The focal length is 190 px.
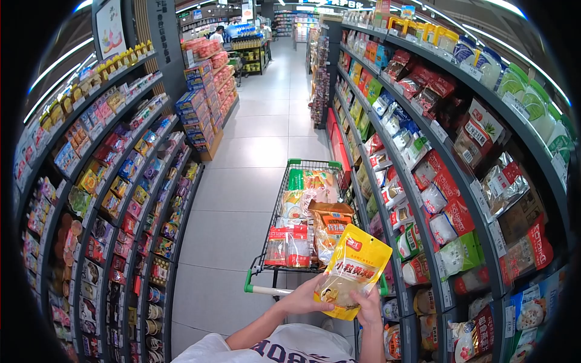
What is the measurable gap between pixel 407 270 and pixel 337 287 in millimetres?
567

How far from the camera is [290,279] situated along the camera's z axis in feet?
4.71

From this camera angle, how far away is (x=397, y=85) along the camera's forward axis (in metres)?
0.76

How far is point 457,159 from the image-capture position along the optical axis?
17.02 inches

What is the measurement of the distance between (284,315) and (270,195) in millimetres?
1576

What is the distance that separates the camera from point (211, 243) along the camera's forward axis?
161.7 cm

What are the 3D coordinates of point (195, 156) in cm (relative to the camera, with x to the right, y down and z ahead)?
(-118.2, -39.0, 191.4)

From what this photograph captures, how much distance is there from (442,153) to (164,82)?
7.912 feet

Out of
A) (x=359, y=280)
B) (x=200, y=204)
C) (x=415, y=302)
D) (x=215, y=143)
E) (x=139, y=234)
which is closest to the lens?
(x=359, y=280)

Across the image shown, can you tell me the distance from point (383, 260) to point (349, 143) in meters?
1.44

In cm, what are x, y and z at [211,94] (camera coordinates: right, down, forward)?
(-105.4, -117.1, 190.3)

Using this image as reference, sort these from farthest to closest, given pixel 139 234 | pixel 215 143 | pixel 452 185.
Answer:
1. pixel 215 143
2. pixel 139 234
3. pixel 452 185

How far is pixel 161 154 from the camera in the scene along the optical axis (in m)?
1.38

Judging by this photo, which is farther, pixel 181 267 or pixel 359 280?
pixel 181 267

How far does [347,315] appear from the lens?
0.38 metres

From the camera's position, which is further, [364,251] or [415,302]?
[415,302]

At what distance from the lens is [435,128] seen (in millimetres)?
526

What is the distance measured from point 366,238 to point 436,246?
1.231 feet

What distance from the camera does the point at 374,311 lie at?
1.154 ft

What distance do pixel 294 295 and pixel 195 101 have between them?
206.5 centimetres

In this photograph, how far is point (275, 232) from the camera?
32.35 inches

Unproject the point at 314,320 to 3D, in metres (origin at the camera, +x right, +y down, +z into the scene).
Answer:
(0.135, 1.046, 1.220)

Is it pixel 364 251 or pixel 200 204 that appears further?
pixel 200 204
